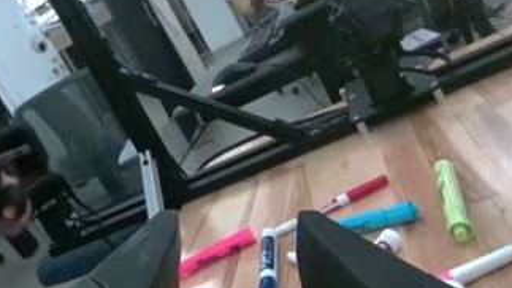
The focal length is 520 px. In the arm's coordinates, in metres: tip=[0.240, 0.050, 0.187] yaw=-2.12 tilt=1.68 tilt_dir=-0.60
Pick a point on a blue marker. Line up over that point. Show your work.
Blue marker: at (270, 249)
Going straight down, the gripper lands: below the picture
Gap right in the picture ~ -0.018 m
Gap up in the picture ~ 0.380 m
Picture right, in the arm's axes = (cos(yaw), sin(yaw)) = (cos(-2.12), sin(-2.12)) = (-0.522, -0.853)
Picture up, in the arm's axes = (-sin(yaw), cos(yaw)) = (0.853, -0.522)
Move = gap right * picture right + gap up * picture up = -0.018 * (-0.522, -0.853) + 0.380 * (0.853, -0.522) = (0.334, -0.183) m
Target = tip + move = (0.240, 0.050) + (0.334, -0.183) = (0.574, -0.133) m
Distance to move = sqrt(0.334**2 + (-0.183)**2) = 0.381 m
Lined up before the move (within 0.02 m)? 0.381 >= 0.02, so no
